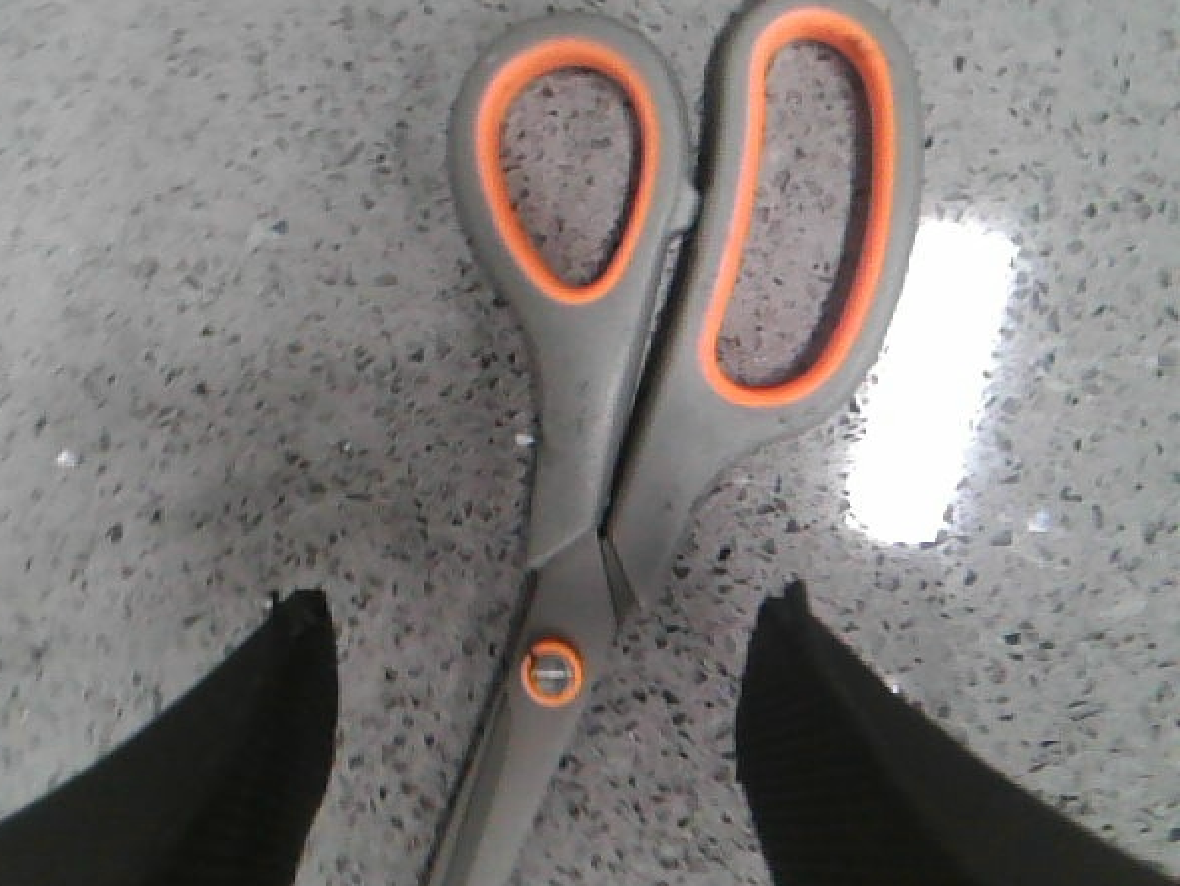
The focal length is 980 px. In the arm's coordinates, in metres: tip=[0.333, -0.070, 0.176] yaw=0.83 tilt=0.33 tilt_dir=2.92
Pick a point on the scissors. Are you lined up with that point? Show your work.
Scissors: at (643, 421)
Going straight down, the gripper lands at: (586, 559)
Offset right in the picture ≈ 0.008 m
Offset up in the picture ≈ 0.024 m
Picture right, in the arm's axes = (cos(yaw), sin(yaw)) = (cos(0.83), sin(0.83)) = (0.675, 0.738)
Picture up, in the arm's axes = (-sin(yaw), cos(yaw)) = (-0.738, 0.675)
Move = offset right * picture right + offset up * picture up = 0.008 * (0.675, 0.738) + 0.024 * (-0.738, 0.675) = (-0.012, 0.022) m
Goal = tip + move = (0.333, -0.070) + (-0.012, 0.022) = (0.321, -0.048) m
Distance to move = sqrt((-0.012)^2 + 0.022^2) = 0.025 m
Lined up (within 0.02 m)? 0.025 >= 0.02, so no
